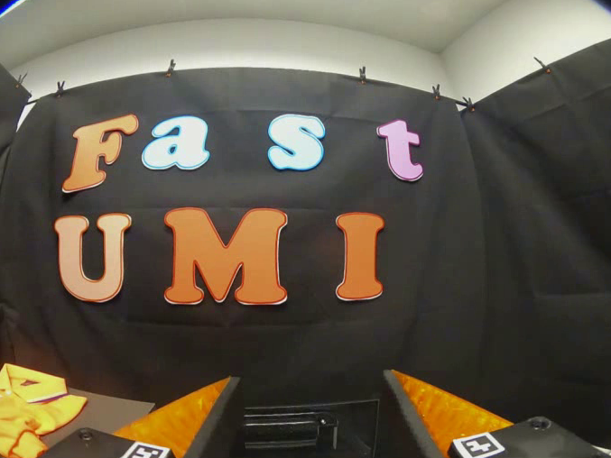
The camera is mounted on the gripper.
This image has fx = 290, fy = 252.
Of the pair the point at (130, 68) and the point at (103, 288), the one farther out is the point at (130, 68).
Between the point at (163, 307) and the point at (481, 251), the one more in the foreground is the point at (163, 307).
distance from the point at (282, 384) to the point at (170, 66) is roughly 145.3 centimeters
Out of the point at (289, 59) and the point at (170, 66), closest to the camera is the point at (170, 66).
The 3D distance between the point at (130, 68) and the point at (481, 251) comes to 178.6 centimeters.
